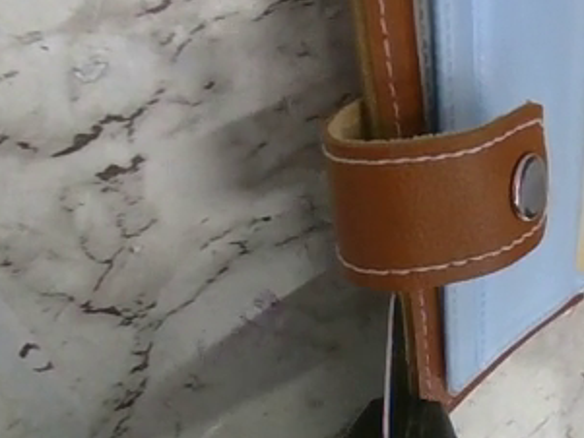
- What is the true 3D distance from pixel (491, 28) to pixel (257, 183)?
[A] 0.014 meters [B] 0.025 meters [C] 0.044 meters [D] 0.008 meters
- C
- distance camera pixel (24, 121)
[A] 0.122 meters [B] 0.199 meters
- A
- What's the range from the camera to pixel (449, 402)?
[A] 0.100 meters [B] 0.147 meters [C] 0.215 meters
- B
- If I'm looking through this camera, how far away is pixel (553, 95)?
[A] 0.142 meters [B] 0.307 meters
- A
